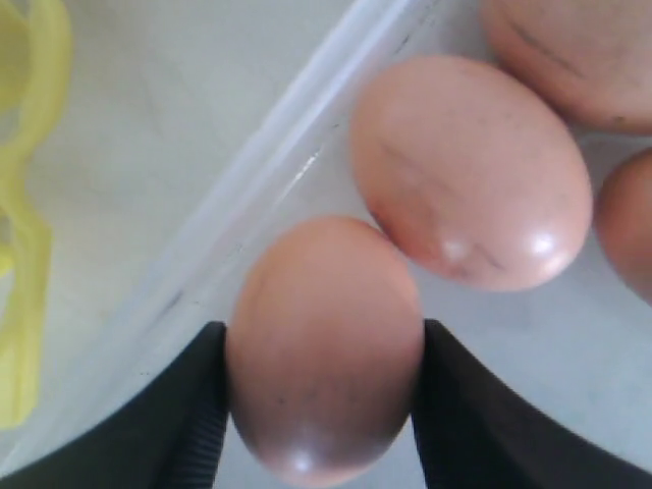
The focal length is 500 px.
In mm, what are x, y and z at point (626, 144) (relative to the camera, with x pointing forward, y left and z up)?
(133, -79, 21)

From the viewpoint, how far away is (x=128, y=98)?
0.455ft

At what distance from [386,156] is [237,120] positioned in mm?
56

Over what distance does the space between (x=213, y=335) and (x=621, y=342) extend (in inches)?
4.51

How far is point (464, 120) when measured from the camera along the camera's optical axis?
95mm

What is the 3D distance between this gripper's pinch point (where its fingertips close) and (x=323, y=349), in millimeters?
24

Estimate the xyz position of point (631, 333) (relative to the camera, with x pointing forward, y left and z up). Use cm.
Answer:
(14.3, -8.7, -3.1)

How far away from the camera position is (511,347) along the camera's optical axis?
145 millimetres

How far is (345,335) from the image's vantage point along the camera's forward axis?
98mm

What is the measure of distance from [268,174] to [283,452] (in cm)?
7.3

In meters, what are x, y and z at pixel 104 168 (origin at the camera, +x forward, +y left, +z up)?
(0.142, 0.062, 0.015)

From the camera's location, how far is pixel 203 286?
5.75 inches

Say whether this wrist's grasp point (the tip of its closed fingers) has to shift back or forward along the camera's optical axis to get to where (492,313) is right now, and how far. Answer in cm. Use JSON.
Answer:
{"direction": "forward", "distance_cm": 2.4}

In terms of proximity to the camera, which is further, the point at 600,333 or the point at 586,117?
the point at 600,333

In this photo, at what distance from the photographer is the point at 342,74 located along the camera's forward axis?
13.6 centimetres

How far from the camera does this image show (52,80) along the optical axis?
13.2 cm

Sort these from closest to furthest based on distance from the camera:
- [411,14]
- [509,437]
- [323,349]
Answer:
1. [509,437]
2. [323,349]
3. [411,14]

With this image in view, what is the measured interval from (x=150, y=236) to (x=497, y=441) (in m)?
0.11

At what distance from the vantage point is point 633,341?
0.14 m

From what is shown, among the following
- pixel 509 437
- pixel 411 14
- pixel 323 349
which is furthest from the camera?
pixel 411 14

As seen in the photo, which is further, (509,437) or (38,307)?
(38,307)

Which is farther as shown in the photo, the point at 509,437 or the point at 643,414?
the point at 643,414

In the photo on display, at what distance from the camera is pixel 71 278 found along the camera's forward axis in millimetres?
146

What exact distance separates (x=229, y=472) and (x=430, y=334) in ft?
0.28

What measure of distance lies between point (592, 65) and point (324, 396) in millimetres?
79

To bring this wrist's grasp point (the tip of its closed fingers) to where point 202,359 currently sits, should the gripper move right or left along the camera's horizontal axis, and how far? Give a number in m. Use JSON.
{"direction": "left", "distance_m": 0.023}

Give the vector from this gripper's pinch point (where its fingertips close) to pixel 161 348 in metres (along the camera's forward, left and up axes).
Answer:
(0.029, 0.048, -0.005)
